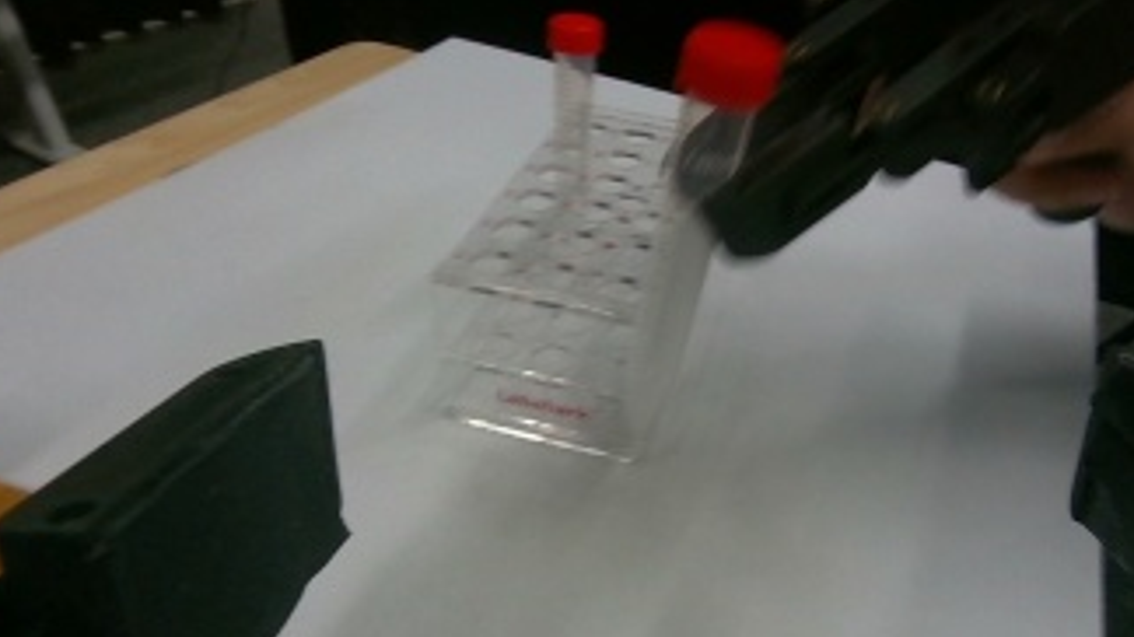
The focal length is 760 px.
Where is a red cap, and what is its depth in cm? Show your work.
Position in the image: (729, 71)
Endpoints: (685, 54), (777, 75)
Size in the image = sqrt((777 - 685)^2 + (75 - 54)^2) = 94 px
True size ≈ 2.0 cm
Distance = focal length * true size / size in the image = 760 * 2.0 / 94 = 16.2 cm
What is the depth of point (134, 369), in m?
0.316
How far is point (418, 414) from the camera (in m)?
0.310
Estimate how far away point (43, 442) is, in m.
0.283
